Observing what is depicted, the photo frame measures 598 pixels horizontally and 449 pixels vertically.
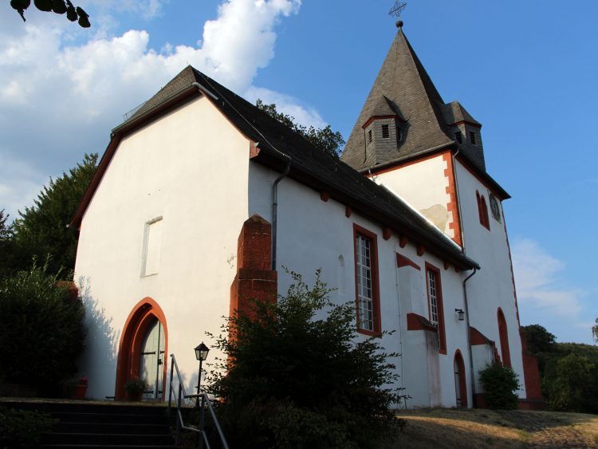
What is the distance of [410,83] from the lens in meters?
25.8

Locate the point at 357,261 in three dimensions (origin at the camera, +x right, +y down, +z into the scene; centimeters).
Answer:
(146, 93, 1438)

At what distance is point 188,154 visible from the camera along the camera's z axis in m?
13.4

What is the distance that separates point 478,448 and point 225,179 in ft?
22.8

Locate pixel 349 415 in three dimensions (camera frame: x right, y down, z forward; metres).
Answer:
(0.64, 2.40, 7.30)

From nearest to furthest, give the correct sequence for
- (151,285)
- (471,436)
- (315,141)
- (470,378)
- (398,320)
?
(471,436) < (151,285) < (398,320) < (470,378) < (315,141)

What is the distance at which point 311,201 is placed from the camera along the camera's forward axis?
13039mm

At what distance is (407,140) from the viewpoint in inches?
930

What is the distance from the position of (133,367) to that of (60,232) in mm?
10798

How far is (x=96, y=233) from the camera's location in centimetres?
1548

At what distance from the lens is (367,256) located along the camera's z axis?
15.0m

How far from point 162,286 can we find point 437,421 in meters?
6.31

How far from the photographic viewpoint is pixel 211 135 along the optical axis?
12.9m

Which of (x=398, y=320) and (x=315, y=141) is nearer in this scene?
(x=398, y=320)

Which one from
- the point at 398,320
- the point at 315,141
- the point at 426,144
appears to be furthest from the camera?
the point at 315,141

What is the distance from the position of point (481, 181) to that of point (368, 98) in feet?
21.0

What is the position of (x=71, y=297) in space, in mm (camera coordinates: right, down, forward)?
(-5930, 1890, 15078)

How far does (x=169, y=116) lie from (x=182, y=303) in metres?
5.00

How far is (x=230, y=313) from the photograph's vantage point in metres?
10.7

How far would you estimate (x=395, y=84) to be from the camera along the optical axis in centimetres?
2645

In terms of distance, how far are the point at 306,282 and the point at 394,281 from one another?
4106 millimetres

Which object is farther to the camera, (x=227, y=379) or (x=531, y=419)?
(x=531, y=419)

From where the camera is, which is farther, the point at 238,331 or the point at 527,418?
the point at 527,418
